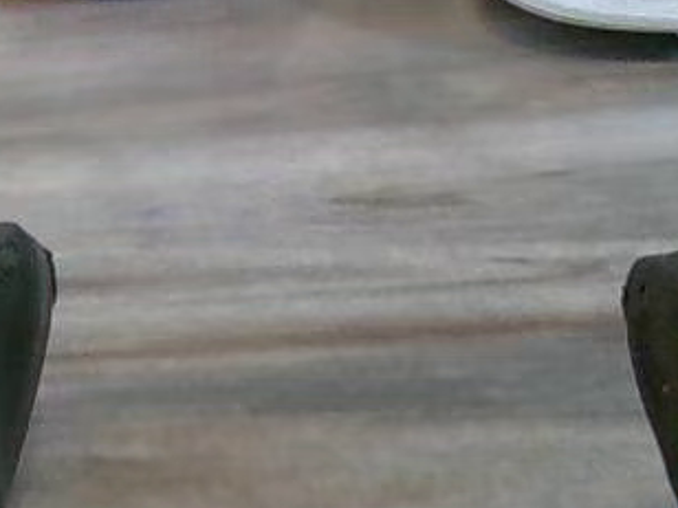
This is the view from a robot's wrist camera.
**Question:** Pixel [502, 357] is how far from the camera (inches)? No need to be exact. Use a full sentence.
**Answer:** Seen from the camera, pixel [502, 357] lies at a depth of 9 inches.

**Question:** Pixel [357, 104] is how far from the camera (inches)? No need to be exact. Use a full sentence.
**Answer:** Seen from the camera, pixel [357, 104] lies at a depth of 15 inches.

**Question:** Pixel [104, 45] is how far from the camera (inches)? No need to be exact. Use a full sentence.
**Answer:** Seen from the camera, pixel [104, 45] lies at a depth of 18 inches.

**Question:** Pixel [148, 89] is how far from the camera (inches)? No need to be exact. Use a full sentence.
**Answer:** Seen from the camera, pixel [148, 89] lies at a depth of 16 inches.

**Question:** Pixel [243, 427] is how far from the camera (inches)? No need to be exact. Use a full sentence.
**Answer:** Seen from the camera, pixel [243, 427] lies at a depth of 9 inches.

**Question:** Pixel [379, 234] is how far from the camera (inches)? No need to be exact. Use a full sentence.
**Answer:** Seen from the camera, pixel [379, 234] lies at a depth of 12 inches.

